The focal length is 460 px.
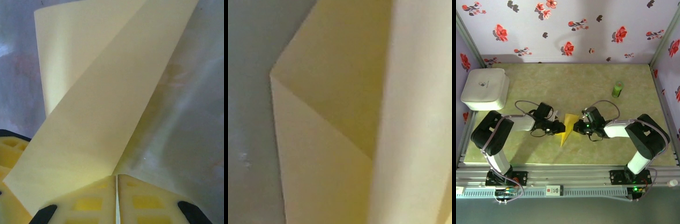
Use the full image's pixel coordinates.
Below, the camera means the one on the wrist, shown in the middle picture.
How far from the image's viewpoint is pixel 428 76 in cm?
8.9

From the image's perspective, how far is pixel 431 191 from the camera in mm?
96

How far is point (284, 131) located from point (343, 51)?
1.8 centimetres

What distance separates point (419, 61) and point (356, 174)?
0.025 meters

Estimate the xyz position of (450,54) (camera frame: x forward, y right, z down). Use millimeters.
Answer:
(90, 22, -11)

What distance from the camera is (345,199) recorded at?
8.9 centimetres

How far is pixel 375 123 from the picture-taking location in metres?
0.089

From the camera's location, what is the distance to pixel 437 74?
89mm

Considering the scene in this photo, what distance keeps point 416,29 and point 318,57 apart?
20mm

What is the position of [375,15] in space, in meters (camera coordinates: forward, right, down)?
(0.085, 0.007, -0.017)

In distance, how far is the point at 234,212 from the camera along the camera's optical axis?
0.247ft

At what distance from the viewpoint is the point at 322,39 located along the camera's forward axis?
3.13 inches

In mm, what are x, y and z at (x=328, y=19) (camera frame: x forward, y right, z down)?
(80, -2, -16)

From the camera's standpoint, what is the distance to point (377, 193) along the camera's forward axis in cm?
9.1

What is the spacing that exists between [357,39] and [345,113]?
14 mm

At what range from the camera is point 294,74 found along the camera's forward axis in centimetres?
7.7

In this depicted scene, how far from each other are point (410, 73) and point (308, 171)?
0.089ft
